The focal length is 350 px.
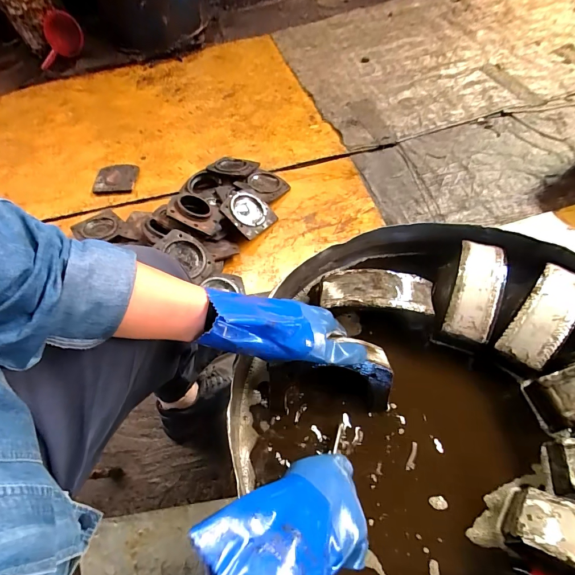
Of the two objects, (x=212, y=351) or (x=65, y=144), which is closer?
(x=212, y=351)

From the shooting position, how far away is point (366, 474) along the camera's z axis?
0.44 meters

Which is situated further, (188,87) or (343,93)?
(188,87)

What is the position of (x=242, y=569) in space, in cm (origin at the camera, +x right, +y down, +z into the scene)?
(-3.4, 21.2, 23.9)

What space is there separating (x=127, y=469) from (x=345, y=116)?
1.66m

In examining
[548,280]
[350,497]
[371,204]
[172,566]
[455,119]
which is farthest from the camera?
[455,119]

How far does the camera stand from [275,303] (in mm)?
398

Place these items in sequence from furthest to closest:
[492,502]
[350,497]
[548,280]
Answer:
1. [548,280]
2. [492,502]
3. [350,497]

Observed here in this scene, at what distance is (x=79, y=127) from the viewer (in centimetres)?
184.1

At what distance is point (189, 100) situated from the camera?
202.3cm

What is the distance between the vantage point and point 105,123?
182.4cm

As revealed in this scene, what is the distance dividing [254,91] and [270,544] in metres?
2.24

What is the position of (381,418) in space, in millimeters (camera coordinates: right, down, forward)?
(127, 184, 477)

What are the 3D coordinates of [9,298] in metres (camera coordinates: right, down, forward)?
(-0.229, 0.010, 0.266)

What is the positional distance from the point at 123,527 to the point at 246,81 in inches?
94.18

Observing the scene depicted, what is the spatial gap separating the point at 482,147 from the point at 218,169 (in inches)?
39.93

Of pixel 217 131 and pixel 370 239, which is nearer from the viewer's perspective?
pixel 370 239

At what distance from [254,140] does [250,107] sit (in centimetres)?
42.5

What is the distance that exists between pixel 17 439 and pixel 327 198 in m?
1.20

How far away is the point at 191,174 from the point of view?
1450 mm

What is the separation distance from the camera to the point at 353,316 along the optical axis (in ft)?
1.86

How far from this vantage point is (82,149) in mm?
1695

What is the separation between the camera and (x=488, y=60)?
2004 mm
